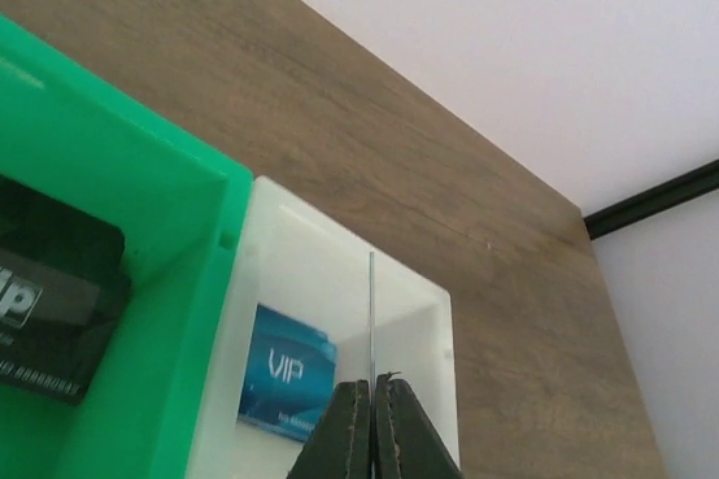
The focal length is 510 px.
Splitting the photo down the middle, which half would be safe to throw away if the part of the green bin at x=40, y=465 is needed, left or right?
right

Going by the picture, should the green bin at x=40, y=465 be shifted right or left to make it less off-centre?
right

